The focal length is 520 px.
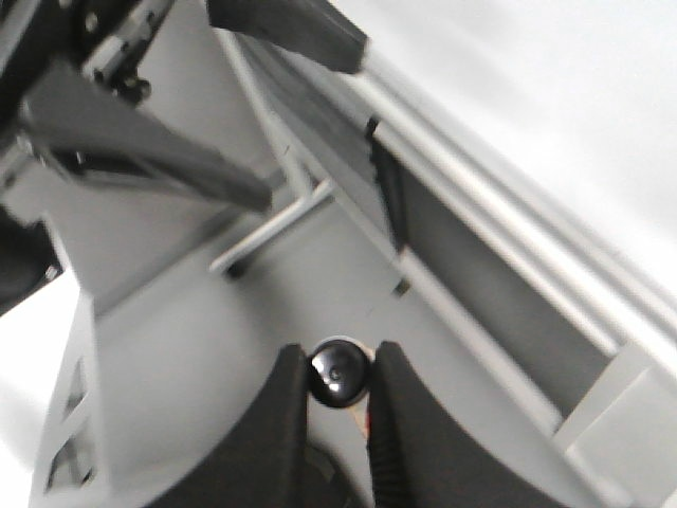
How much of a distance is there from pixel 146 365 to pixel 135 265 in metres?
0.245

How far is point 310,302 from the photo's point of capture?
1.248 m

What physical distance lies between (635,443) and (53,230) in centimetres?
58.1

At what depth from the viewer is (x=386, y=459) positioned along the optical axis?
0.287 ft

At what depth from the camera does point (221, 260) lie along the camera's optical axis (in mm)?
1305

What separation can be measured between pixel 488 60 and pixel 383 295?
3.145ft

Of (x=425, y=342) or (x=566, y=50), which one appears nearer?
(x=566, y=50)

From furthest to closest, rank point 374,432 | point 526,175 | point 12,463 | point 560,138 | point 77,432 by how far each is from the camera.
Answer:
point 77,432, point 12,463, point 526,175, point 560,138, point 374,432

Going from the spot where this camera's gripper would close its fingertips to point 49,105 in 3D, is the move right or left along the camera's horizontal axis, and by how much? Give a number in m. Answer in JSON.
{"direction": "left", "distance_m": 0.088}

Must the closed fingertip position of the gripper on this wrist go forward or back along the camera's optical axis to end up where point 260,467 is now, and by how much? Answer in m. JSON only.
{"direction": "back", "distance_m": 0.048}

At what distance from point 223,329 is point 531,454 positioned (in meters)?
0.727

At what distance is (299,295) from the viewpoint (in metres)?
1.262

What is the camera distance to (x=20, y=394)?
46.9 centimetres

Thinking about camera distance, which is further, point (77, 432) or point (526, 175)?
point (77, 432)

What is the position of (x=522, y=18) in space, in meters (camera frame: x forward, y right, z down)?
(0.246, 0.084, -0.106)

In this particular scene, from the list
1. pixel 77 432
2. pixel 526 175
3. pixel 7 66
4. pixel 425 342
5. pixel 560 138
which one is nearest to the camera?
pixel 7 66

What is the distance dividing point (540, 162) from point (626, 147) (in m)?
0.066

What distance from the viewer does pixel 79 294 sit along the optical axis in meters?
0.484

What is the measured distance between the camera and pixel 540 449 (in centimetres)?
98.8

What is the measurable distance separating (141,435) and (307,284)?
50.3 cm

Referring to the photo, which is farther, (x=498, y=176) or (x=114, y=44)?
(x=498, y=176)

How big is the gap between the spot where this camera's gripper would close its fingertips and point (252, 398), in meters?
1.111

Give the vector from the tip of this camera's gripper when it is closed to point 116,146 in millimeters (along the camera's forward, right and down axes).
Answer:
(45, -71, -62)

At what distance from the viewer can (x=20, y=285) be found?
0.472 m

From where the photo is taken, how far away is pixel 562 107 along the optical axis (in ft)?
0.838

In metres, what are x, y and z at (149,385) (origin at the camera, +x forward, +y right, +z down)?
(1.230, -0.456, 0.336)

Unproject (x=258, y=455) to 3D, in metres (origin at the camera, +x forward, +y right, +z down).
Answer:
(0.072, -0.012, 0.029)
